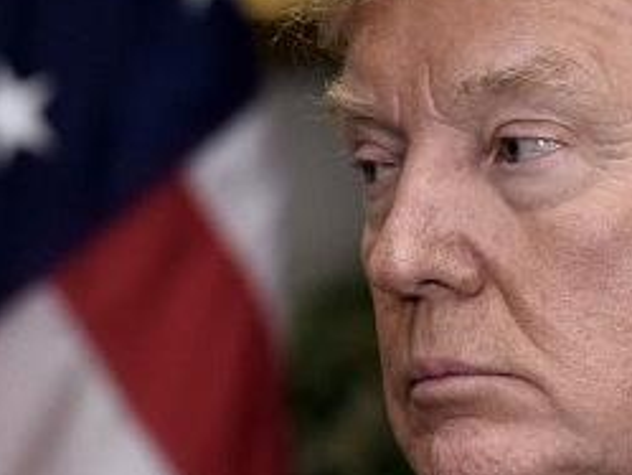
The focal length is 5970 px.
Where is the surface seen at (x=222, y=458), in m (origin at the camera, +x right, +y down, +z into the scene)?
(-0.12, 0.27, 7.38)

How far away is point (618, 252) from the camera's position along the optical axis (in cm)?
445

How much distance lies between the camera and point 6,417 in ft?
23.9

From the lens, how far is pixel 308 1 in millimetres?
4977

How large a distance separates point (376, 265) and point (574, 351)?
167 mm

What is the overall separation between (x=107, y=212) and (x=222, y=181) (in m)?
0.19

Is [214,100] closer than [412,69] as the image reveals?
No

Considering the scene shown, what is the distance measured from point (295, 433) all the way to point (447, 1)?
27.8ft

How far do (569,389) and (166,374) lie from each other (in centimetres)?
295

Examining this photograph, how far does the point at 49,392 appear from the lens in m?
7.33

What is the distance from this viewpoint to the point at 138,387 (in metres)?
7.39

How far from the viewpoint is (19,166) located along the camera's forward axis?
7.31m

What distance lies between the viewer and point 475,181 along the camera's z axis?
4498mm

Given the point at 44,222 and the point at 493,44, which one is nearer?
the point at 493,44

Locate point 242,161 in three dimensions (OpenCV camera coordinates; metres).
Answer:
(-0.09, -0.10, 7.52)

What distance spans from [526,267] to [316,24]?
583 mm

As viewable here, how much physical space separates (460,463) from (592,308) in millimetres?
157

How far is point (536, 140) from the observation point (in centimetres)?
446

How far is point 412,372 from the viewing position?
14.9 ft

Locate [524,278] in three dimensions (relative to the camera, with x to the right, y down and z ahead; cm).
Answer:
(16, 3, 445)

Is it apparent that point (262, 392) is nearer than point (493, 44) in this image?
No
